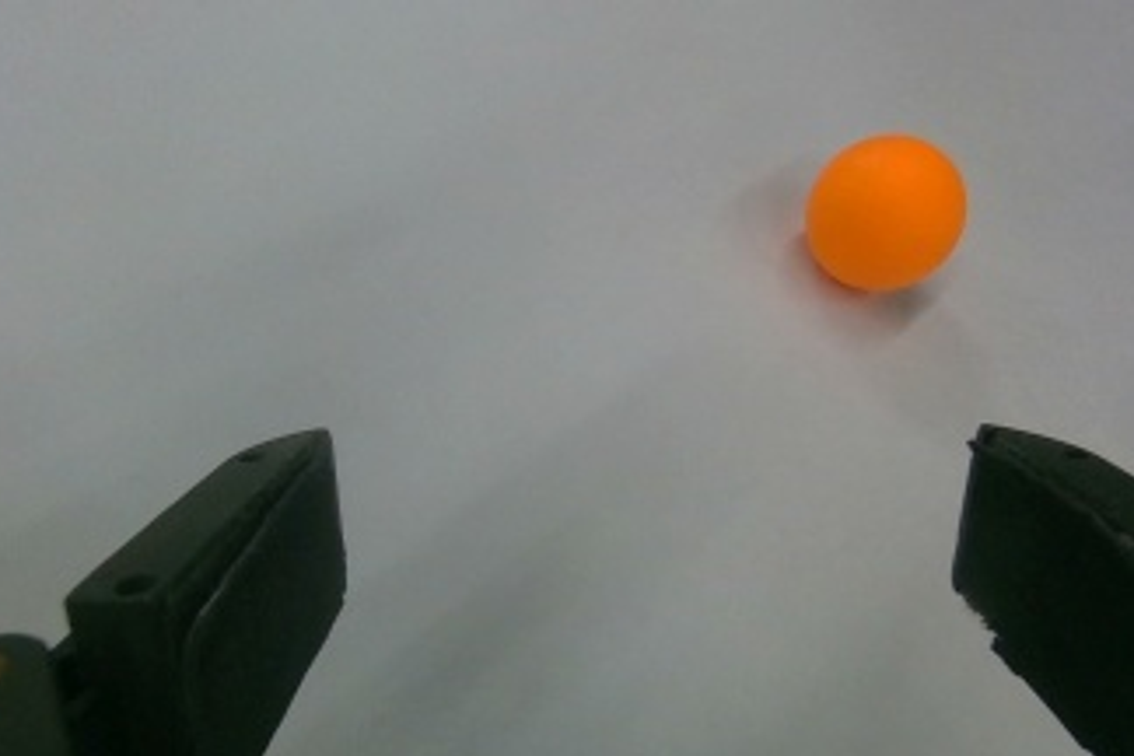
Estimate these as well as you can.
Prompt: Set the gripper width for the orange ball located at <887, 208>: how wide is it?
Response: 38 millimetres

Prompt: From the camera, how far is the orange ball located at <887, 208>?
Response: 186 millimetres

